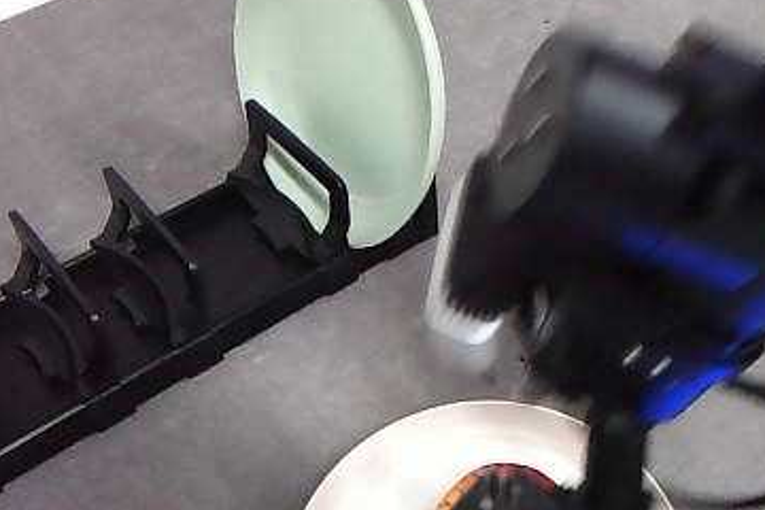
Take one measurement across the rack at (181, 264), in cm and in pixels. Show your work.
Physical size ≈ 13.2 cm
Edge pixels: (11, 213), (131, 414)
Size in pixels = √((131 - 11)² + (414 - 213)²) = 234 px
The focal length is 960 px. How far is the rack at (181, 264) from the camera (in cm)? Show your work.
Distance = focal length · physical size / size in pixels = 960 · 13.2 / 234 = 54.2 cm
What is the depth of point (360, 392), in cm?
57.5
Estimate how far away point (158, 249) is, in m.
0.618
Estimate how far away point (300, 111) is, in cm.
64.0
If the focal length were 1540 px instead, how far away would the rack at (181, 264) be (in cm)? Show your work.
Distance = focal length · physical size / size in pixels = 1540 · 13.2 / 234 = 86.9 cm
